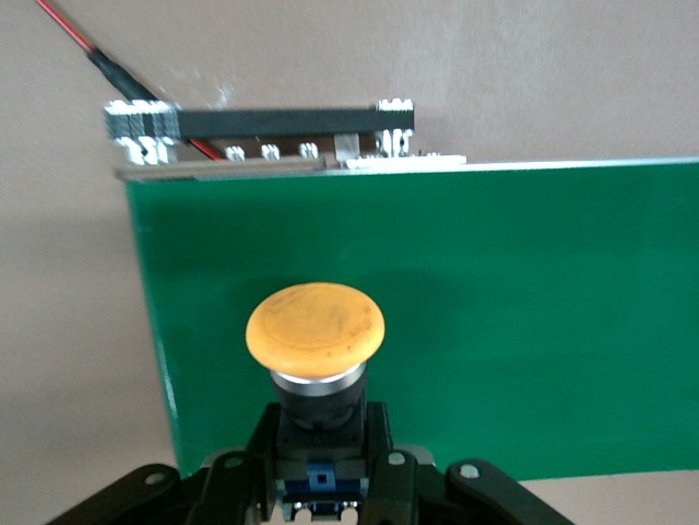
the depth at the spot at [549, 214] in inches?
Approx. 6.7 in.
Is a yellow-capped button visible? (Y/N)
Y.
